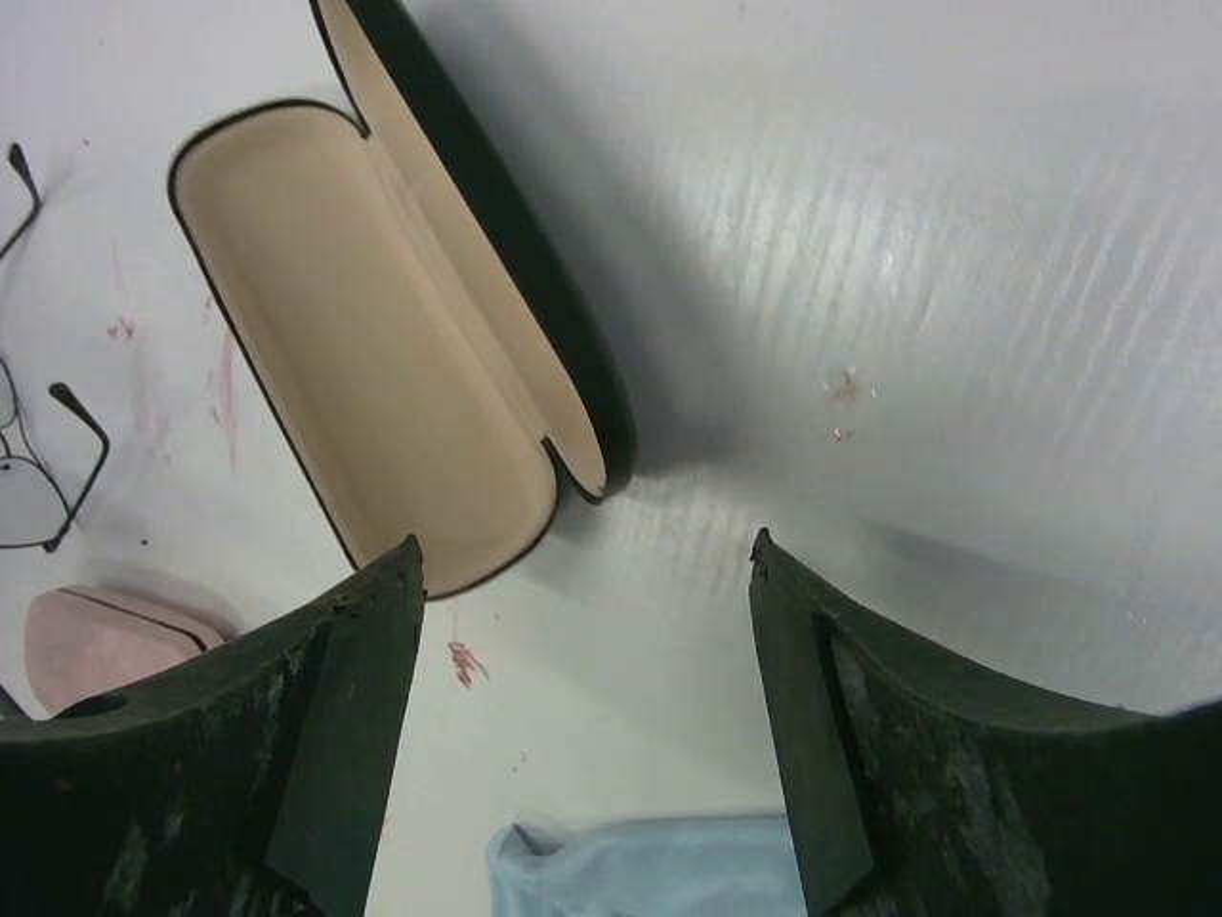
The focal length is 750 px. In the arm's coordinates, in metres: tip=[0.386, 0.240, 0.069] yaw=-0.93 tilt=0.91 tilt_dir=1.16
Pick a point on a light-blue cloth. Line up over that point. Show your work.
Light-blue cloth: at (697, 868)
Where the gripper would land: (702, 518)
Gap right in the picture ≈ -0.003 m
Gap up in the picture ≈ -0.099 m
Picture right, in the arm's axes = (cos(yaw), sin(yaw)) = (cos(-0.93), sin(-0.93)) = (0.598, -0.802)
Picture up, in the arm's axes = (-sin(yaw), cos(yaw)) = (0.802, 0.598)
Move = gap right * picture right + gap up * picture up = -0.003 * (0.598, -0.802) + (-0.099) * (0.802, 0.598) = (-0.081, -0.057) m
Target = tip + move = (0.386, 0.240) + (-0.081, -0.057) = (0.305, 0.183) m
Distance to move = sqrt((-0.081)^2 + (-0.057)^2) = 0.099 m
Already lined up (within 0.02 m)? 0.099 >= 0.02, so no
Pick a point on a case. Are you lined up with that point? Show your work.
Case: at (417, 335)
Where the gripper would land: (702, 518)
Gap right in the picture ≈ -0.085 m
Gap up in the picture ≈ 0.050 m
Picture right, in the arm's axes = (cos(yaw), sin(yaw)) = (cos(-0.93), sin(-0.93)) = (0.598, -0.802)
Picture up, in the arm's axes = (-sin(yaw), cos(yaw)) = (0.802, 0.598)
Move = gap right * picture right + gap up * picture up = -0.085 * (0.598, -0.802) + 0.050 * (0.802, 0.598) = (-0.011, 0.098) m
Target = tip + move = (0.386, 0.240) + (-0.011, 0.098) = (0.375, 0.338) m
Distance to move = sqrt((-0.011)^2 + 0.098^2) = 0.099 m
Lined up (within 0.02 m)? 0.099 >= 0.02, so no
